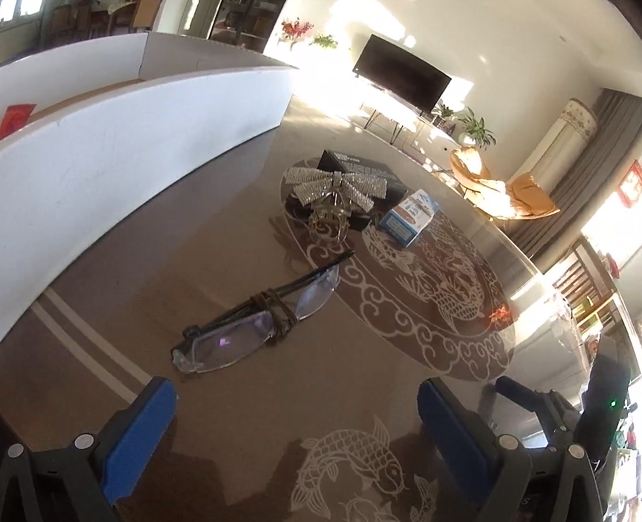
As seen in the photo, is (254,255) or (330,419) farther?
(254,255)

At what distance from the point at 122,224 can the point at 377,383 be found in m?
0.24

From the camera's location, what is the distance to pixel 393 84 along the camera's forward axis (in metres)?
2.59

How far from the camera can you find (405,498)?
0.14 meters

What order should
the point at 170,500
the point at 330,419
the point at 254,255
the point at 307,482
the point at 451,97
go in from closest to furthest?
the point at 170,500, the point at 307,482, the point at 330,419, the point at 254,255, the point at 451,97

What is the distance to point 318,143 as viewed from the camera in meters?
0.46

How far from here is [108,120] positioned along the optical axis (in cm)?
12.2

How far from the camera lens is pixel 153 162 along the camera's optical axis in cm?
20.3

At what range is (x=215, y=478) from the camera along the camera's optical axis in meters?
0.11

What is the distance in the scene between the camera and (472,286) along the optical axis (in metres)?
0.34

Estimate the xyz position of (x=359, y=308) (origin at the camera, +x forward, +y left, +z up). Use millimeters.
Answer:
(235, -32, -38)

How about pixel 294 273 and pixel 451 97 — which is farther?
pixel 451 97

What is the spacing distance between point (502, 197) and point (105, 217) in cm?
201.7

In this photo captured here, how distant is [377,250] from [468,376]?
6.07 inches

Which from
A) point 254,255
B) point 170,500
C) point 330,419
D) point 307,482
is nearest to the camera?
point 170,500

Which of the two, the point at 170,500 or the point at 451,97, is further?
the point at 451,97

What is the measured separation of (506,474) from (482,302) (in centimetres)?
32.0

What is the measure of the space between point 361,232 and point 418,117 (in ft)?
9.43

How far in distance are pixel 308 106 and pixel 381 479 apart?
0.70m

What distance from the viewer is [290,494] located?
0.12 metres

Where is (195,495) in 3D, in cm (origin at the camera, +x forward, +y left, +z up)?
(9.7, 5.9, -11.2)

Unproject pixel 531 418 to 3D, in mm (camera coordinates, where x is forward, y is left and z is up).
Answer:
(227, -245, -163)

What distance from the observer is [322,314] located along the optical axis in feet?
0.72
